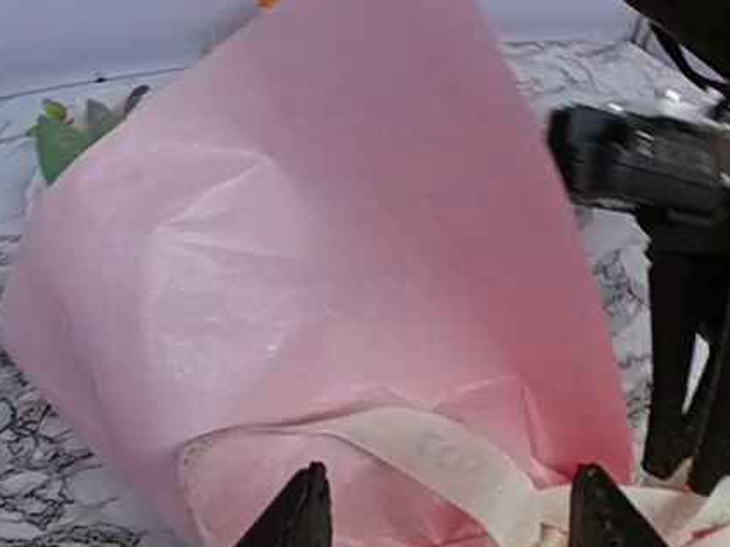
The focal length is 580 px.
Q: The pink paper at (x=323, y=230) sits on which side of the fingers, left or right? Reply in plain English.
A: For alignment with the pink paper at (x=323, y=230), the direction of travel is left.
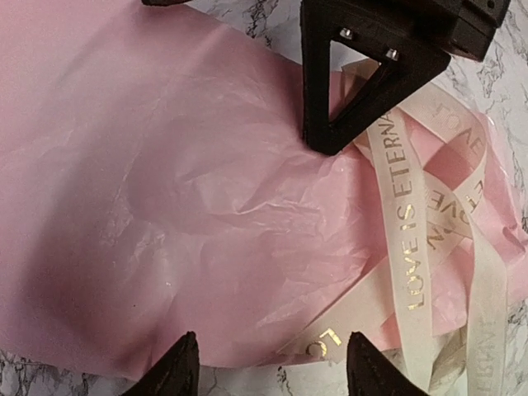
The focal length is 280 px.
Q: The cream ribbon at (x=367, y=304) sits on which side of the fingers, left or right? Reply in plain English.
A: For alignment with the cream ribbon at (x=367, y=304), the direction of travel is right.
